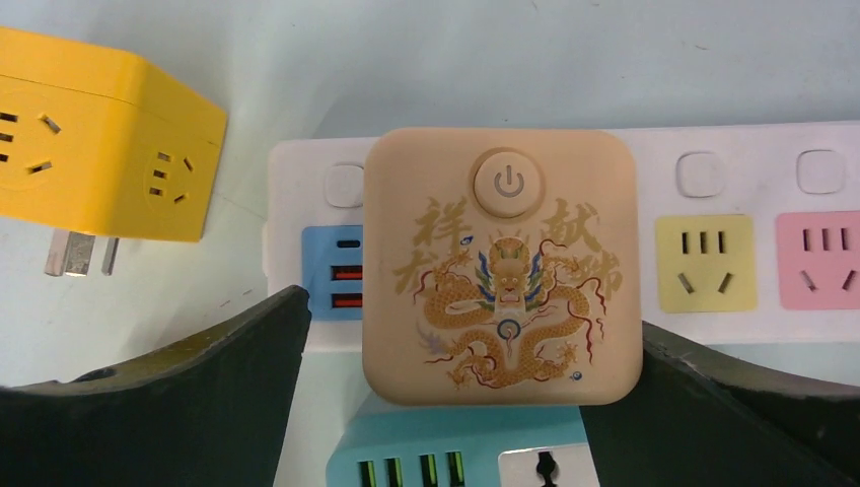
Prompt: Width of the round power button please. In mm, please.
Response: Looks like 13 mm.

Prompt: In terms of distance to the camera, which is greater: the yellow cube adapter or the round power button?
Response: Looks like the yellow cube adapter.

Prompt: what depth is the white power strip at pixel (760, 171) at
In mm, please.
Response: Close to 152 mm.

